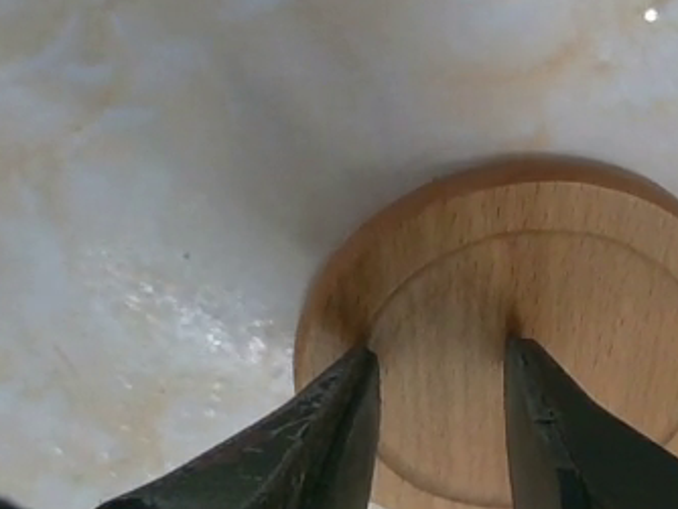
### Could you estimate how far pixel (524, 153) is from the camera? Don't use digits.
Fourteen centimetres.

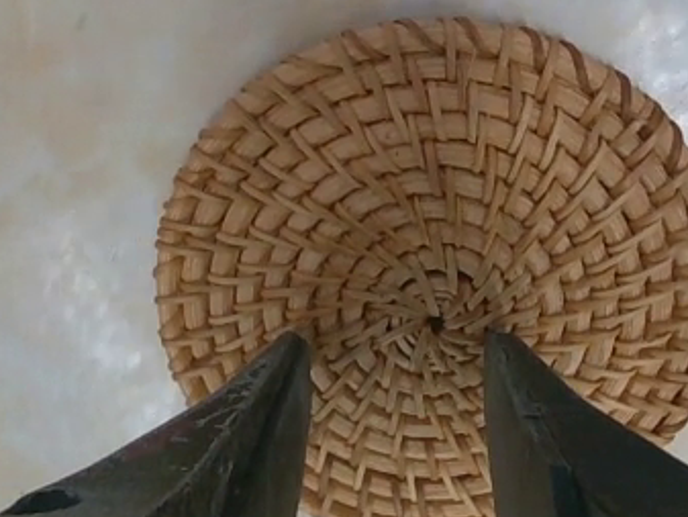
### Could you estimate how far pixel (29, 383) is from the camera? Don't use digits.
Seventeen centimetres.

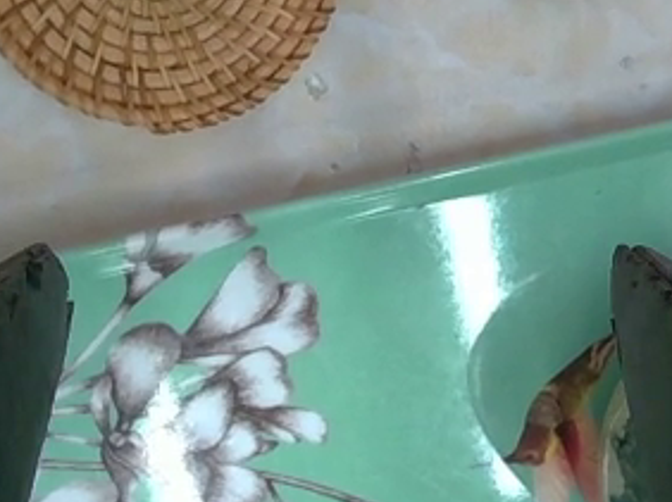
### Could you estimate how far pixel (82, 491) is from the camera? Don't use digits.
Twenty-seven centimetres.

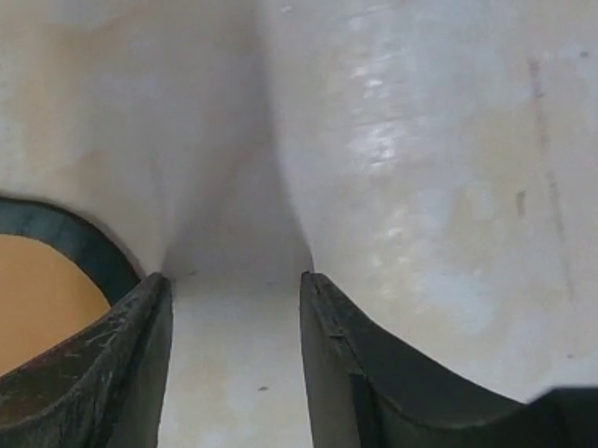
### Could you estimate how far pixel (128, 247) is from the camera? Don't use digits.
Fourteen centimetres.

